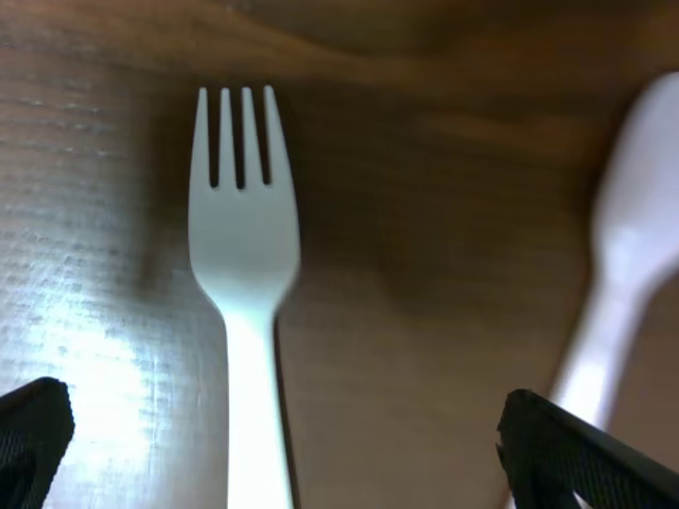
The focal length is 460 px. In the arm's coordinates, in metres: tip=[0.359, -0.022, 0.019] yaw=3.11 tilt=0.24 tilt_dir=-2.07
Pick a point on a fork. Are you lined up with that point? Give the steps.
Fork: at (244, 219)
Going straight down, the gripper lands at: (268, 355)
Offset right in the picture ≈ -0.006 m
Offset up in the picture ≈ 0.038 m
Picture right, in the arm's axes = (cos(yaw), sin(yaw)) = (cos(3.11), sin(3.11)) = (-1.000, 0.032)
Picture up, in the arm's axes = (-sin(yaw), cos(yaw)) = (-0.032, -1.000)
Move = offset right * picture right + offset up * picture up = -0.006 * (-1.000, 0.032) + 0.038 * (-0.032, -1.000) = (0.005, -0.038) m
Target = tip + move = (0.359, -0.022) + (0.005, -0.038) = (0.364, -0.060) m
Distance to move = sqrt(0.005^2 + (-0.038)^2) = 0.038 m
Lined up (within 0.02 m)? 0.038 >= 0.02, so no
